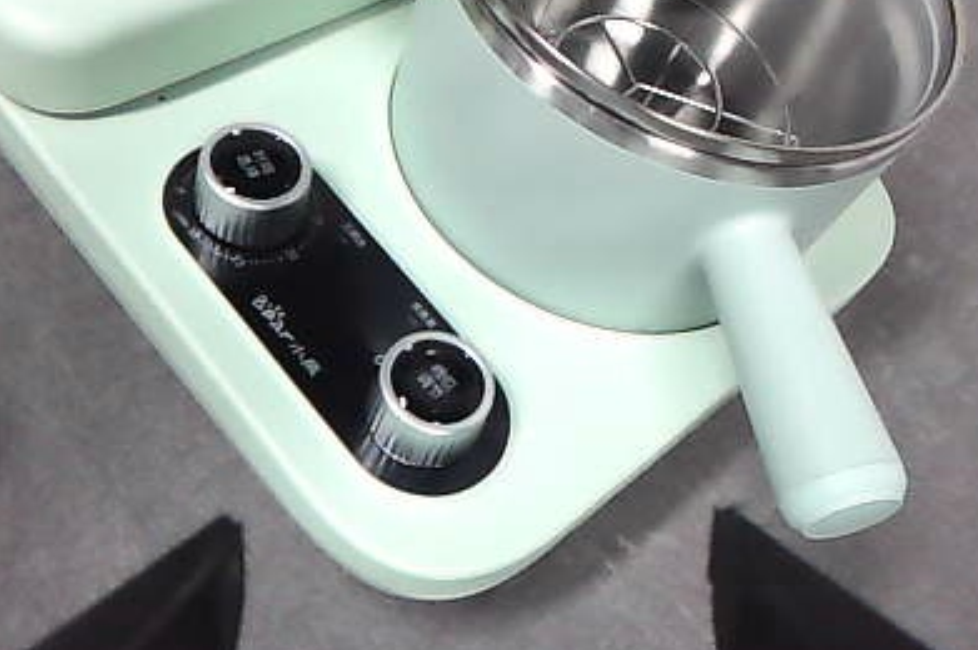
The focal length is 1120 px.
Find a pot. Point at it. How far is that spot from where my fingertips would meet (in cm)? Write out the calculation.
Where the fingertips would meet: at (484, 551), depth: about 12.3 cm
Pot: at (569, 141), depth: about 29.7 cm
Forward = object depth - fingertip depth = 29.7 - 12.3 = 17.4 cm
Right of the fingertips: about 2.4 cm
Down from the fingertips: about -6.7 cm
Total distance = sqrt(forward^2 + right^2 + down^2) = sqrt(17.4^2 + 2.4^2 + (-6.7)^2) = 18.8 cm
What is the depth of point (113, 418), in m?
0.357
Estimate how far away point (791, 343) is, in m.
0.290
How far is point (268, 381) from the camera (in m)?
0.316
